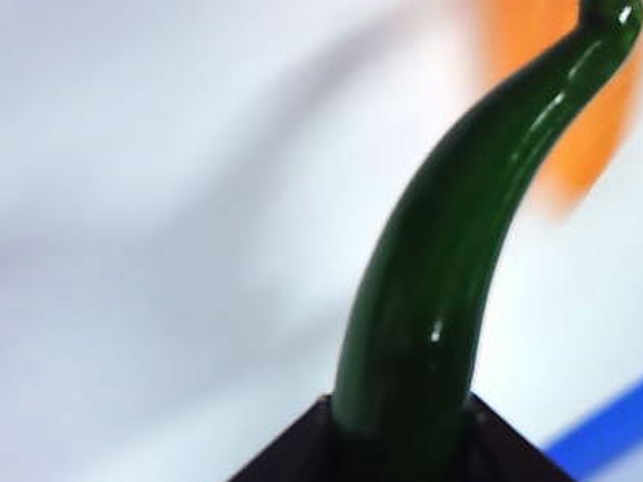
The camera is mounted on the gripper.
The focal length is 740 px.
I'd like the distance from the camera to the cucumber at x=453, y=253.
Roughly 107 mm.
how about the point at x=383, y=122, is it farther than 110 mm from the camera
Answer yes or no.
Yes.
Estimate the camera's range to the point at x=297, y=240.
223 mm from the camera.
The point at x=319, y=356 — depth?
It's about 231 mm away.
